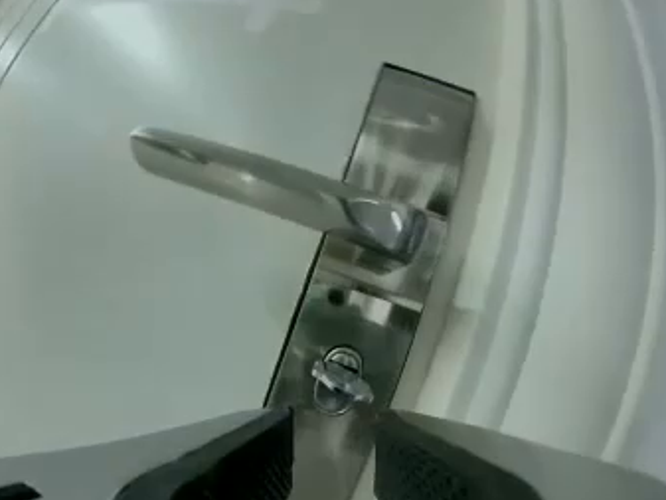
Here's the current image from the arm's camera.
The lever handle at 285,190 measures 0.022 metres across.
